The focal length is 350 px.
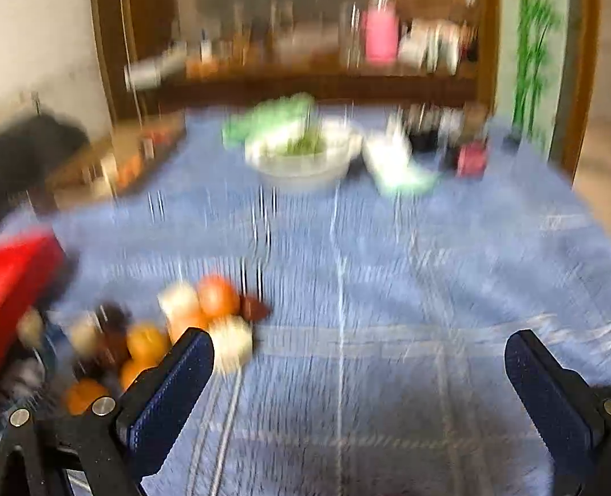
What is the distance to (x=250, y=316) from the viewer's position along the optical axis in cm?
26.6

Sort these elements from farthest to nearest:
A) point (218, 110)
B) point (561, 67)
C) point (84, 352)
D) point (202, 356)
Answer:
point (218, 110), point (561, 67), point (84, 352), point (202, 356)

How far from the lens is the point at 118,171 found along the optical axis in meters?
0.566

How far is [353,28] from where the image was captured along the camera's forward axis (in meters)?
0.741

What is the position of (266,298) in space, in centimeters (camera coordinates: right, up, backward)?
(-3.4, -4.3, -29.9)

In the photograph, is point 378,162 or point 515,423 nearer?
point 515,423

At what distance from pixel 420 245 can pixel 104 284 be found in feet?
1.084

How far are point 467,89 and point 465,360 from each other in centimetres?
71.9

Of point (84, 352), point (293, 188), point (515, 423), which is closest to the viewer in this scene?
point (515, 423)

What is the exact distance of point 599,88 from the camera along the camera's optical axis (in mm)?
2530

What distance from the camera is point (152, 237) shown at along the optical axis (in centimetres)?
39.5

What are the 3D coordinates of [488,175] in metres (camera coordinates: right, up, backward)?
(0.246, 0.098, -0.422)

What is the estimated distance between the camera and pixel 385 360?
0.767 feet

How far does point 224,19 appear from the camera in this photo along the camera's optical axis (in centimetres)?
105.9

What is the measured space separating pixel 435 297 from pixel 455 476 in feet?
0.479

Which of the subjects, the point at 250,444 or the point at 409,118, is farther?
the point at 409,118

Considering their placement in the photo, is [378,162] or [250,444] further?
[378,162]

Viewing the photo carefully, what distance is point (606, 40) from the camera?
217.3 cm

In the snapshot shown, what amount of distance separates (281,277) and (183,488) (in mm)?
197

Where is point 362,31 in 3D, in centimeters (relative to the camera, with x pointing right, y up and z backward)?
(12.3, 53.1, -73.4)

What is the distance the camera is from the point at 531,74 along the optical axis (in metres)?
0.715

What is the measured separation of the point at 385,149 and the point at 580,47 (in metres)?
0.617

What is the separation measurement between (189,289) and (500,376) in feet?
0.800
